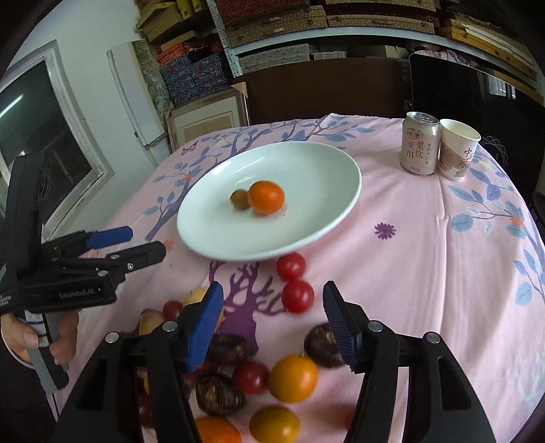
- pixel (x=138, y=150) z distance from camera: 1117mm
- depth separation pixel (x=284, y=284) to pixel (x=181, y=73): 817mm
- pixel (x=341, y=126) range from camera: 415mm
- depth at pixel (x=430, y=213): 211mm
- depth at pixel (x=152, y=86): 1023mm
